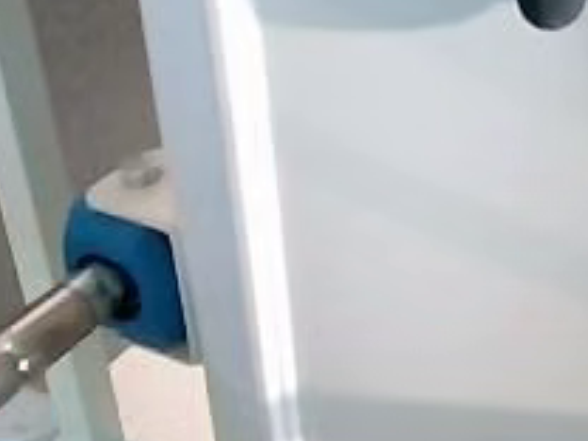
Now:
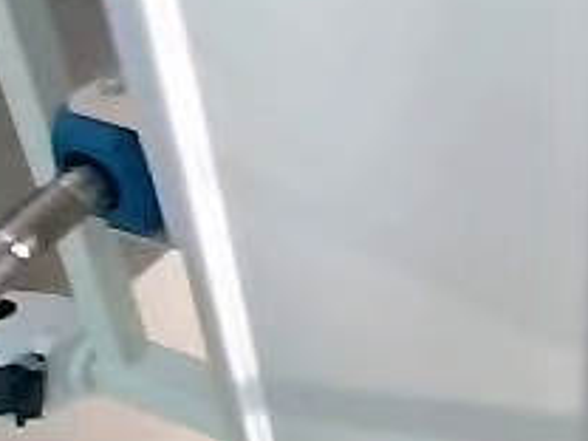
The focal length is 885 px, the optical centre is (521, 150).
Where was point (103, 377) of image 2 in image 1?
out of view
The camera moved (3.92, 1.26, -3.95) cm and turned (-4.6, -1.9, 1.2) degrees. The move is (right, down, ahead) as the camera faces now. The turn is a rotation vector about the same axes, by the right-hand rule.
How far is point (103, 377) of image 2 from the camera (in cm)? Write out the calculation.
In image 1: out of view, so can't triangulate
Depth by eye ≈ 67.1 cm
